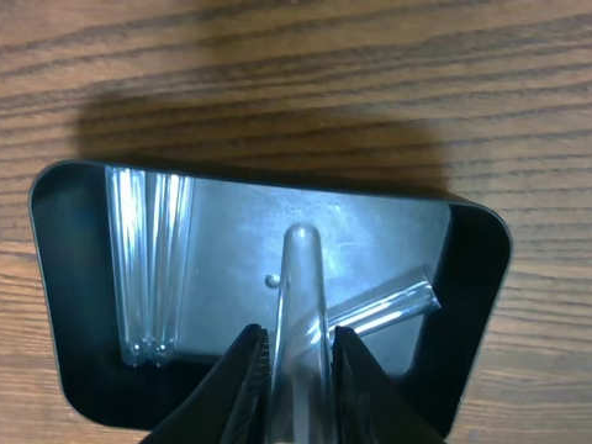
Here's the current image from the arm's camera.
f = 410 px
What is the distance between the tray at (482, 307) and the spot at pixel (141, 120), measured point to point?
About 169 millimetres.
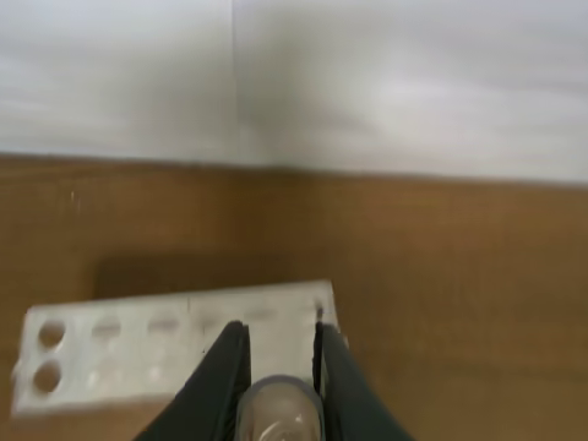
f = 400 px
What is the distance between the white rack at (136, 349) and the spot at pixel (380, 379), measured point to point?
About 187 millimetres.
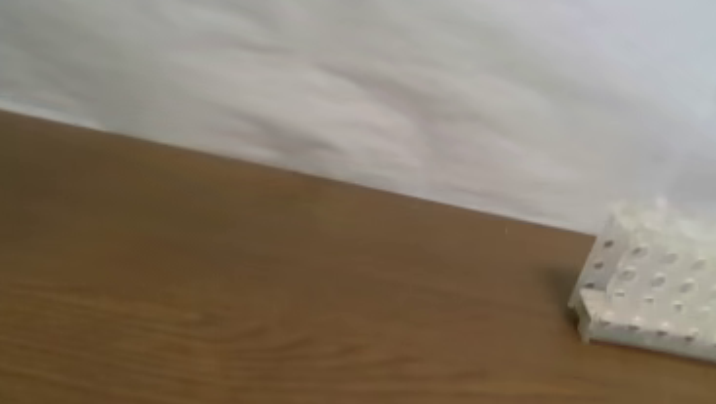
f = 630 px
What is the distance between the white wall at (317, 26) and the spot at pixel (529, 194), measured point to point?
About 262 millimetres.
